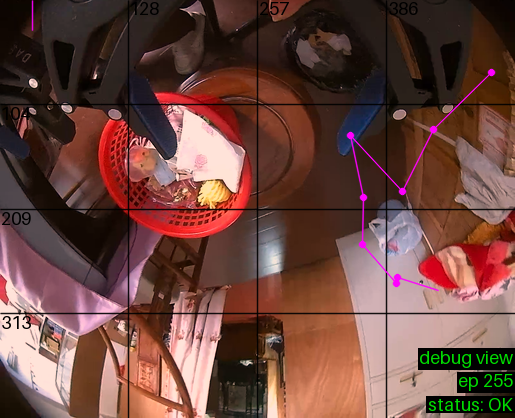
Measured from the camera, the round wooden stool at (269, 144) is 375mm away.
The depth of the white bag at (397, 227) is 750mm.
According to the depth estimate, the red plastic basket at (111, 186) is 227mm from the camera.
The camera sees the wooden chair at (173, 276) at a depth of 670mm.
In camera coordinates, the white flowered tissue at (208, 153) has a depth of 215mm.
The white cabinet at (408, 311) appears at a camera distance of 642mm.
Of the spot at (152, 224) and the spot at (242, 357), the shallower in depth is the spot at (152, 224).
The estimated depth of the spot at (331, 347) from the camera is 1013mm.
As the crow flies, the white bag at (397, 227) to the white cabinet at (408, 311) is 414mm.
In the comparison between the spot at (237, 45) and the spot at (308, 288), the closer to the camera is the spot at (237, 45).
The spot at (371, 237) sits 1027mm from the camera.
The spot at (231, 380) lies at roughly 2701mm from the camera.
